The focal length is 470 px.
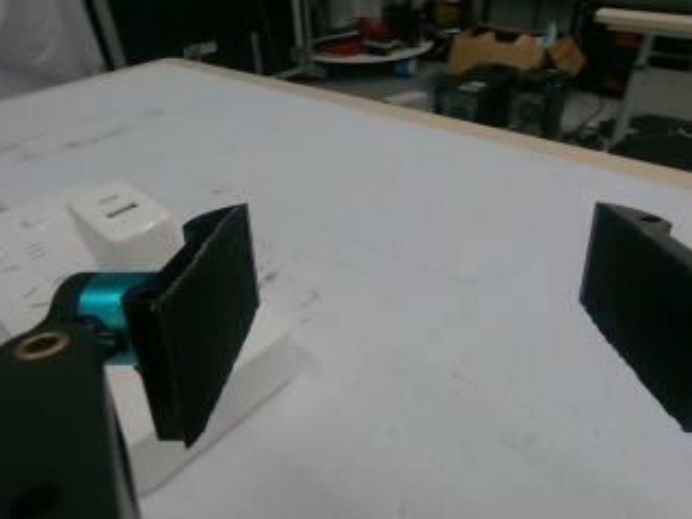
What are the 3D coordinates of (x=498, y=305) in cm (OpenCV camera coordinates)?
(8.6, 2.6, 25.8)

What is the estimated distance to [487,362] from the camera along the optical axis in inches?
8.92

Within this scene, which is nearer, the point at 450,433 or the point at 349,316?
the point at 450,433

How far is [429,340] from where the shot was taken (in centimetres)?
24.1

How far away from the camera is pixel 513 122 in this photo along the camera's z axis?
164.8 cm

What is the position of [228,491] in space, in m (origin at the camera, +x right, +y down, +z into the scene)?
(-0.045, 0.090, 0.185)

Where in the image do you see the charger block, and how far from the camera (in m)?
(124, 221), 0.195 m

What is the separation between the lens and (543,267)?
0.282 meters

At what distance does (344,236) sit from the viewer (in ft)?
1.048

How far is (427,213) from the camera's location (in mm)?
338

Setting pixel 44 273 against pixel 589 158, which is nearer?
pixel 44 273

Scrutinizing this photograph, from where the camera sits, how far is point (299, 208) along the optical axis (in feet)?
1.153

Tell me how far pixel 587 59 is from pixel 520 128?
1184 mm

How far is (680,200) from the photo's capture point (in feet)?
1.106

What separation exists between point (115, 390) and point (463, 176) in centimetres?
29.4

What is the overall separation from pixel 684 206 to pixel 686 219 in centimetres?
2.0

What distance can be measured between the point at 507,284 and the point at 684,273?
0.203 m

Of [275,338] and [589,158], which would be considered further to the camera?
[589,158]
